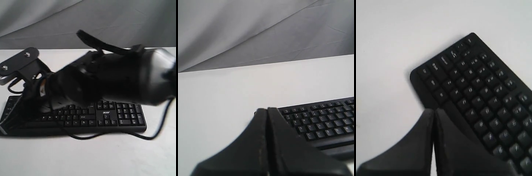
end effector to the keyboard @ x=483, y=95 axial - 6 in
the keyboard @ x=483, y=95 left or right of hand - right
